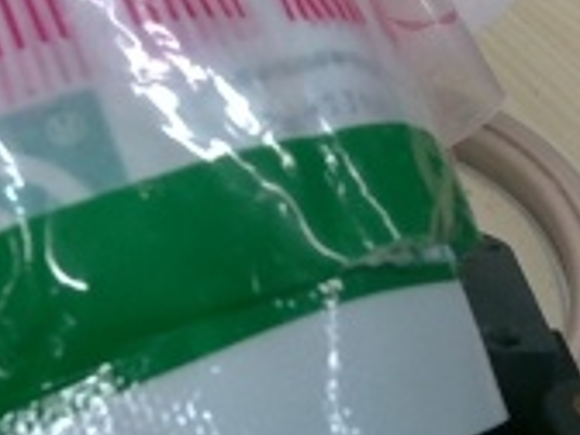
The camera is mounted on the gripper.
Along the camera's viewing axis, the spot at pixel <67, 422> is 5.8 cm out.
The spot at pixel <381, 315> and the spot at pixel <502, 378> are 2.0 cm apart.
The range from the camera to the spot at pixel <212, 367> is 6.2 cm.
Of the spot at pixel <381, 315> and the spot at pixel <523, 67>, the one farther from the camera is the spot at pixel <523, 67>.
